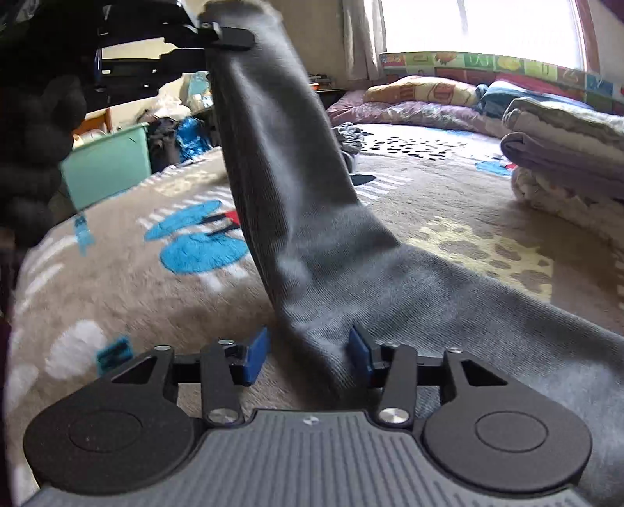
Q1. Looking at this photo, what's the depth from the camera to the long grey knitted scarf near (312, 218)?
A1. 18.6 centimetres.

